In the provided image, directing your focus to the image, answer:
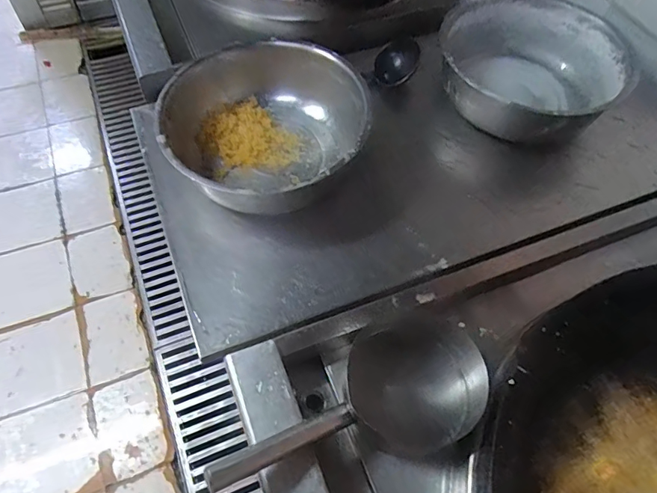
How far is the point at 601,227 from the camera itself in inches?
34.68

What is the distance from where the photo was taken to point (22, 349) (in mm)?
1540

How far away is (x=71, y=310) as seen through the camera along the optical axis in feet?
5.222

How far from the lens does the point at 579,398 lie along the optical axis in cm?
75.9

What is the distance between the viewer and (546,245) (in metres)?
0.849

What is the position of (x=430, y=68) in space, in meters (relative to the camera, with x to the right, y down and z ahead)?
(0.227, -0.395, 1.070)

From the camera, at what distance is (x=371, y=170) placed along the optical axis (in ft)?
2.924

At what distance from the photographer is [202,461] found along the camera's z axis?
4.680ft

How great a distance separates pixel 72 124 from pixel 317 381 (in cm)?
179.9

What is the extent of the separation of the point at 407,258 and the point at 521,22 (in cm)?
69.9

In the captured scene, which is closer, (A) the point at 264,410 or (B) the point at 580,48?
(A) the point at 264,410

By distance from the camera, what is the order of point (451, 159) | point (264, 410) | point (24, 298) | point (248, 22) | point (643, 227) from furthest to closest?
point (24, 298) > point (248, 22) > point (451, 159) > point (643, 227) > point (264, 410)

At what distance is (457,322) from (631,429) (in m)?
0.307

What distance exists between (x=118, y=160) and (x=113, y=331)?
764mm

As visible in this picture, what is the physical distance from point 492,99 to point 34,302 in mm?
1560

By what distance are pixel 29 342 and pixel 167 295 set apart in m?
0.459

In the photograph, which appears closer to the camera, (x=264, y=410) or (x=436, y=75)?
(x=264, y=410)

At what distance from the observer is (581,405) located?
29.86 inches

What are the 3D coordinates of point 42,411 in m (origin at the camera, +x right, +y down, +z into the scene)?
(-0.874, 0.504, 1.446)

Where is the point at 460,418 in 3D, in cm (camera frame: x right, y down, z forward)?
(19.7, 25.6, 71.7)

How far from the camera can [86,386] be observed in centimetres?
149.0

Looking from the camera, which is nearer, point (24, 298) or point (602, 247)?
point (602, 247)

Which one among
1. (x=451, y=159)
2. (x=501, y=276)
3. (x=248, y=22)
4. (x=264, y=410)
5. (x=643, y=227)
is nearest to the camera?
(x=264, y=410)
